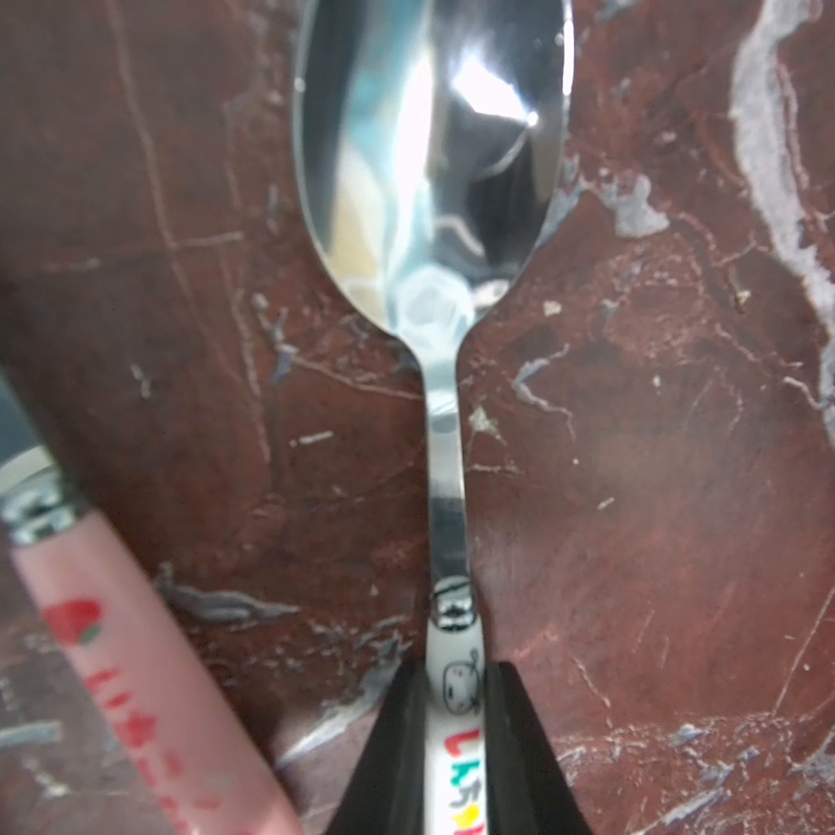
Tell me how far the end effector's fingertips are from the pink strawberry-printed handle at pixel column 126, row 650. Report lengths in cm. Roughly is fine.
6cm, roughly.
